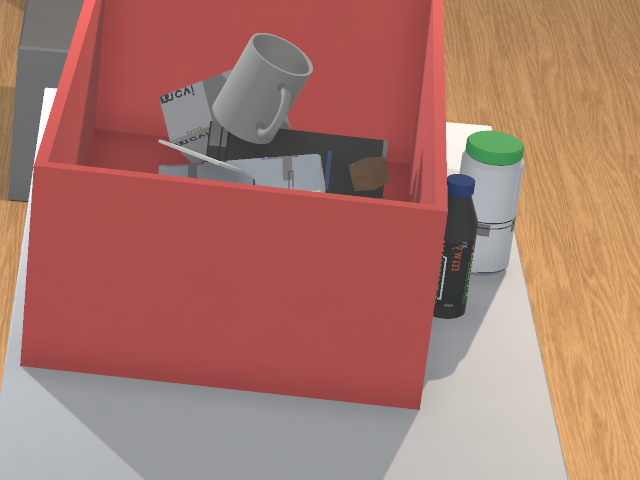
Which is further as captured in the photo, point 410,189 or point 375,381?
point 410,189

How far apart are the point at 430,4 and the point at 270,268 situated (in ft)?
2.004

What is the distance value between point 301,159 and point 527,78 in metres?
2.965

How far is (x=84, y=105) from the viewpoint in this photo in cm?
306.4

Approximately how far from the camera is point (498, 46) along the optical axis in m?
5.997

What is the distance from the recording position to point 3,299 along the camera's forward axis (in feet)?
15.421

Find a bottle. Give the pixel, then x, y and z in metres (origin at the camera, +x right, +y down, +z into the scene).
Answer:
(457, 248), at (0.144, 0.009, 2.902)

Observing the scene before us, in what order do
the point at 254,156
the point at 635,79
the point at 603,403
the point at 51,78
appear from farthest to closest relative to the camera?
the point at 635,79
the point at 51,78
the point at 603,403
the point at 254,156

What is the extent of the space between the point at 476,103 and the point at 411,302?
9.921ft

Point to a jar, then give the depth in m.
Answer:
(493,195), 2.991 m

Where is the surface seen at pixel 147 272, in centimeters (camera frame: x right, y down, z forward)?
(-16.8, 3.2, 269.7)

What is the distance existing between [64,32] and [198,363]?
7.658 ft

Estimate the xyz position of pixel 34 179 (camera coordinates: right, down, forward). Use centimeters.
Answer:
(-27.5, -5.8, 265.7)

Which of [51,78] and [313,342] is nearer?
[313,342]

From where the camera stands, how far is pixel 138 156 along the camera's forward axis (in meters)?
3.218

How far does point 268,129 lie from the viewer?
299.3 cm

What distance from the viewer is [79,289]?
8.882 ft

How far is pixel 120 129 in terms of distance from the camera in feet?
10.742

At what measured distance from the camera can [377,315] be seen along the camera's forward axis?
2709mm
